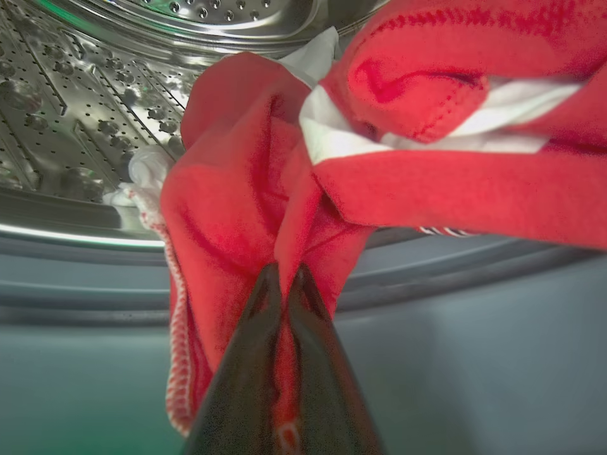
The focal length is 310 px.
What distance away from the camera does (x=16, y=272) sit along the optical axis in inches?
4.18

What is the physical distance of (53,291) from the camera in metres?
0.111

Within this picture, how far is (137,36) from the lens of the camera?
0.316 m

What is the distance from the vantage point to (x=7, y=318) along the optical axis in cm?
9.9

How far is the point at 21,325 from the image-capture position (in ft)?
0.329

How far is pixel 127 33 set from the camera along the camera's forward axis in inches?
12.28
